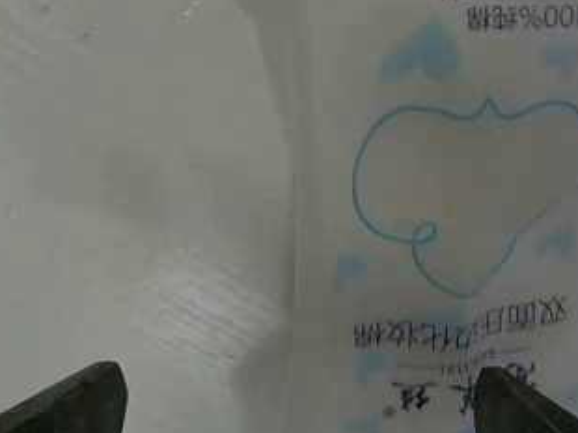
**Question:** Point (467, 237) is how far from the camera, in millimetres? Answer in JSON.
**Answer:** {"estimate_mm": 138}

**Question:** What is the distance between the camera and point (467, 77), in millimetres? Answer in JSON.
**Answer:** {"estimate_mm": 126}

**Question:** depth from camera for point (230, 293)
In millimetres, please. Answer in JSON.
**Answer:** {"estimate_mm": 188}

